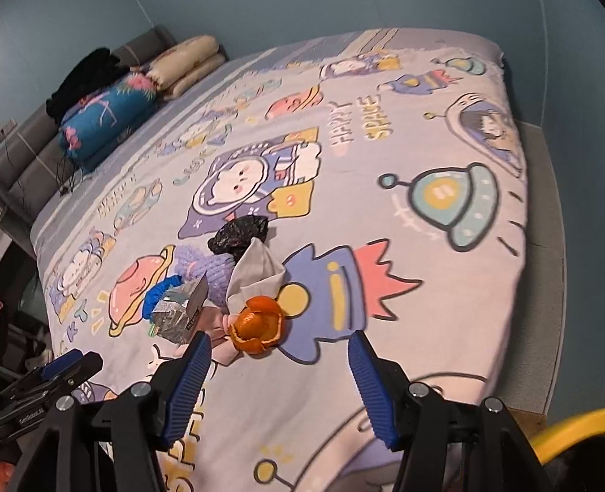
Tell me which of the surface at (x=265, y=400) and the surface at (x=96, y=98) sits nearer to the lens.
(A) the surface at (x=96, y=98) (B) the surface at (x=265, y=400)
B
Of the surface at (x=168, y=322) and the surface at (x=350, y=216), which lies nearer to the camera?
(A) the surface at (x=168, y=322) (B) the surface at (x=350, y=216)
A
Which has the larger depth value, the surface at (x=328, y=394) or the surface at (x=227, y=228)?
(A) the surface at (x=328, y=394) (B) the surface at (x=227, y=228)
B
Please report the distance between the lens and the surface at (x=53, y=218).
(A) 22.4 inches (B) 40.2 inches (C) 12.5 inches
B
